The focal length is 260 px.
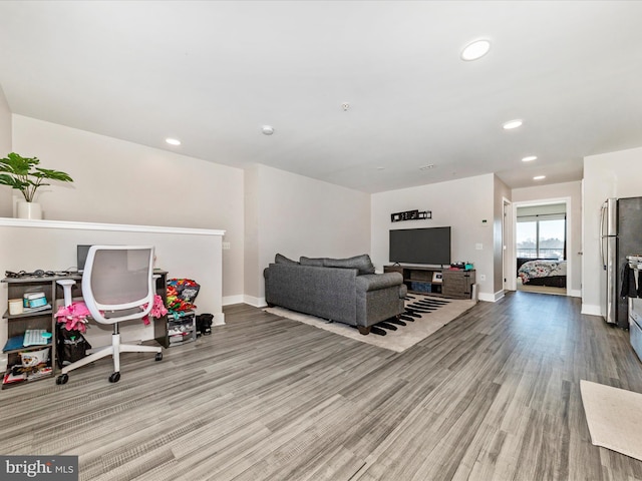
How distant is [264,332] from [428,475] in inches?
92.2

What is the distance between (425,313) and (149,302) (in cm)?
371

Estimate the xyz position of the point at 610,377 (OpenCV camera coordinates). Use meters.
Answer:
(2.36, 1.12, 2.09)

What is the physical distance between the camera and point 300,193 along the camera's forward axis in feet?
17.5

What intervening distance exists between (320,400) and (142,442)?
3.43 feet

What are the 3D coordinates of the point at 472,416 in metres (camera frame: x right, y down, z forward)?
(0.96, 1.12, 1.62)

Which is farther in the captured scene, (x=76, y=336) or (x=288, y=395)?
(x=76, y=336)

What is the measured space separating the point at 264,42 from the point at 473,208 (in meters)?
5.14

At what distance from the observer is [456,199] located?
223 inches

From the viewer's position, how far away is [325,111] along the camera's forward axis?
2.78m

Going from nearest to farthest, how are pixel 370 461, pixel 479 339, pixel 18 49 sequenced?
pixel 370 461 < pixel 18 49 < pixel 479 339

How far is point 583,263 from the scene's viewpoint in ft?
13.6

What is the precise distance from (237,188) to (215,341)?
2949 millimetres

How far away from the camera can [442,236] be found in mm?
5672

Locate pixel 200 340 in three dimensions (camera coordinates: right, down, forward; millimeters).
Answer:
(-1385, 1143, 2932)

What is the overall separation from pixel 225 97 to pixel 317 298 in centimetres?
261

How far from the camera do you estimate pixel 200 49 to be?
6.26 ft

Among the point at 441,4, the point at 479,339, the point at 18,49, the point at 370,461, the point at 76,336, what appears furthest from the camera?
the point at 479,339

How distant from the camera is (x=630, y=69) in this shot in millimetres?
2064

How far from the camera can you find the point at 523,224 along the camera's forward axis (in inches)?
373

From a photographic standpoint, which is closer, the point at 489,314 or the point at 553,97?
the point at 553,97

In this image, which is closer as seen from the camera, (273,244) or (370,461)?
(370,461)

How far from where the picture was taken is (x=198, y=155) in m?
4.25
